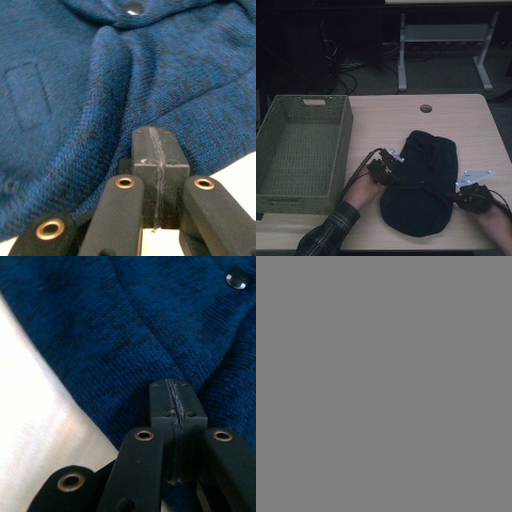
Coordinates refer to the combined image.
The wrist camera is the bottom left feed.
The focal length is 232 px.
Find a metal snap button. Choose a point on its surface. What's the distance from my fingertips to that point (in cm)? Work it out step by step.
Where the fingertips would meet: pixel (168, 399), depth ≈ 11.4 cm
Metal snap button: pixel (238, 279), depth ≈ 13.8 cm
Ahead = object depth - fingertip depth = 13.8 - 11.4 = 2.4 cm
Right of the fingertips ≈ 4.4 cm
Down from the fingertips ≈ -7.0 cm
Total distance = sqrt(ahead^2 + right^2 + down^2) = sqrt(2.4^2 + 4.4^2 + (-7.0)^2) = 8.6 cm
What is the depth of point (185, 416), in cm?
7.7
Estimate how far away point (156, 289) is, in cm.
12.5
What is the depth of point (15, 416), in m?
0.118
